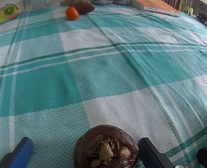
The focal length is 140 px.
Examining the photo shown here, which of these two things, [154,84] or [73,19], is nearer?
[154,84]

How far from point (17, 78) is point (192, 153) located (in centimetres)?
22.4

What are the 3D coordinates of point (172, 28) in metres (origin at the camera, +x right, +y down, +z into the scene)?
(0.203, -0.165, 0.343)

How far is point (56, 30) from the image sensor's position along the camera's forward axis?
0.26 metres

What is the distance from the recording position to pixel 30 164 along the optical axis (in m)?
0.09

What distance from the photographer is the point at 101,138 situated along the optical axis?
8.9 centimetres

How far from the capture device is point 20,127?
10.9 cm

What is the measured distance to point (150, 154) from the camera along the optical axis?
0.268 feet

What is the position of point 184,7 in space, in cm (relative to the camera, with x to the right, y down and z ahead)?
(127.4, -120.0, 161.6)

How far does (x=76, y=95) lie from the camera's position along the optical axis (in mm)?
143

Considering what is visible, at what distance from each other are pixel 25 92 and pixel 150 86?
0.15 m

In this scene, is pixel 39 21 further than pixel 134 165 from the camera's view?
Yes

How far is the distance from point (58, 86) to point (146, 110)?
99 millimetres

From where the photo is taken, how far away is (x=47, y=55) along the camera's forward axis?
0.19m

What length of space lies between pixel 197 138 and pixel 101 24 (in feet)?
0.90

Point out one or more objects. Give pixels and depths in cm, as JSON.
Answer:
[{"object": "brown fruit", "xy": [82, 7], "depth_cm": 31.8}, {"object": "dark brown mangosteen", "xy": [105, 154], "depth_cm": 8.0}, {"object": "orange book", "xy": [155, 5], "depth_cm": 45.0}]

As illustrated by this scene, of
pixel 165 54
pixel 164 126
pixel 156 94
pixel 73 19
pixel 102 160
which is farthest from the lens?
pixel 73 19

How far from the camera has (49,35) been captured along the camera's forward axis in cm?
23.9
